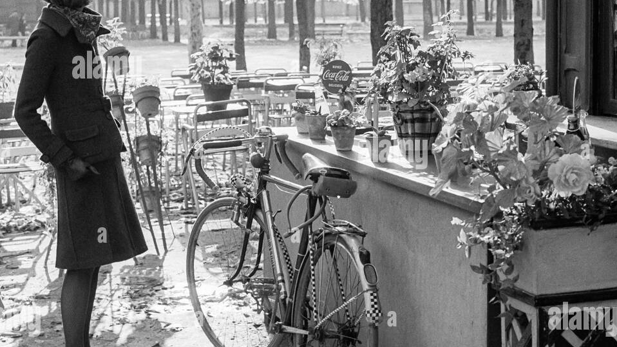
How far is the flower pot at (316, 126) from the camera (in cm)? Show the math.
Endpoints: (316, 114), (316, 141)
Actual size ~ 15.5 cm
Size in pixels = 141 - 114 = 27 px
Focal length ~ 1070 px
Depth = focal length * actual size / size in pixels = 1070 * 15.5 / 27 = 614.3 cm
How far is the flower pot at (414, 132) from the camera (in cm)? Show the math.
Endpoints: (418, 103), (417, 163)
Actual size ~ 28.3 cm
Size in pixels = sqrt((418 - 417)**2 + (163 - 103)**2) = 60 px
Depth = focal length * actual size / size in pixels = 1070 * 28.3 / 60 = 504.7 cm
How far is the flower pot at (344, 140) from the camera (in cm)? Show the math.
Endpoints: (343, 125), (343, 151)
Actual size ~ 13.6 cm
Size in pixels = 151 - 125 = 26 px
Depth = focal length * actual size / size in pixels = 1070 * 13.6 / 26 = 559.7 cm
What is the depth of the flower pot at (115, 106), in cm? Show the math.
Endpoints: (113, 92), (121, 124)
Actual size ~ 24.7 cm
Size in pixels = sqrt((121 - 113)**2 + (124 - 92)**2) = 33 px
Depth = focal length * actual size / size in pixels = 1070 * 24.7 / 33 = 800.9 cm
